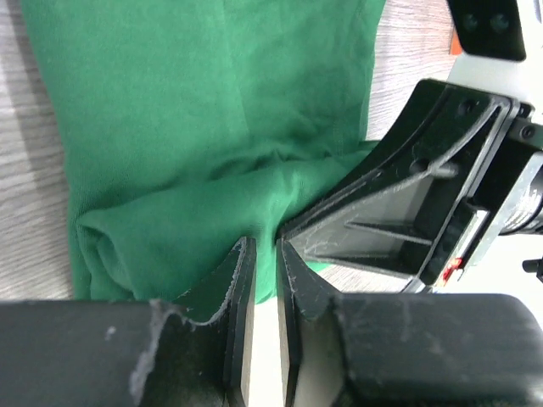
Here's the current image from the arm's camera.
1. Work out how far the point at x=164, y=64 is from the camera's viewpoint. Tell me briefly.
From the lens, the point at x=164, y=64 is about 13.8cm away.
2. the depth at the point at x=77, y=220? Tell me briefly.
The point at x=77, y=220 is at a depth of 12.8cm.
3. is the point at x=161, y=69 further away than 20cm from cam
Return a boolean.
false
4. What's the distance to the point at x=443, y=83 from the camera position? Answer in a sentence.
The range from the camera to the point at x=443, y=83 is 17.1cm.
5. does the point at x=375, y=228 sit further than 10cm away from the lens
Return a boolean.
true
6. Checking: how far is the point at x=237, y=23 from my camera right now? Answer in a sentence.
By my estimate, the point at x=237, y=23 is 16.1cm from the camera.
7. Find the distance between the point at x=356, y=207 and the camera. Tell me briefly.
The point at x=356, y=207 sits 16.9cm from the camera.
